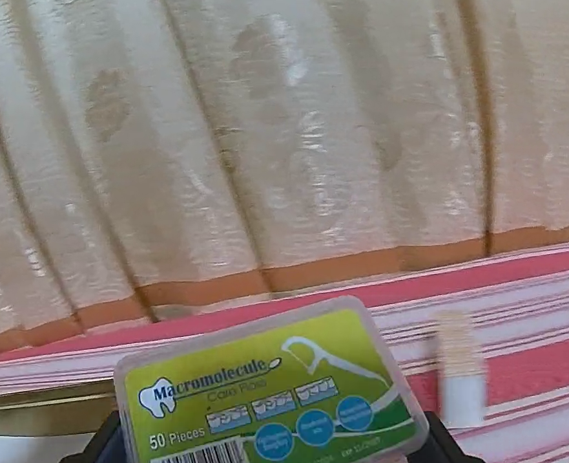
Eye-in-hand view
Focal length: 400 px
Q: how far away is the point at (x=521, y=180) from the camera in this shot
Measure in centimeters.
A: About 41.4cm
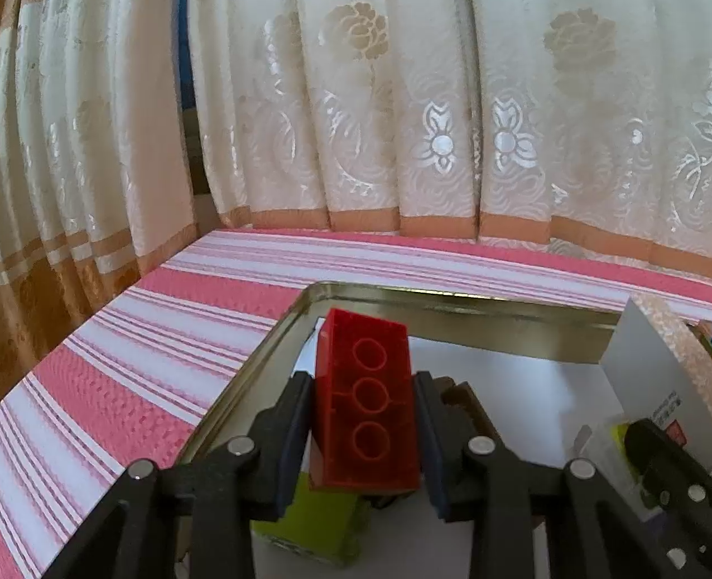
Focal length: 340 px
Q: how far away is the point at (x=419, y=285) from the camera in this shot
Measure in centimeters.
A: About 32.6cm
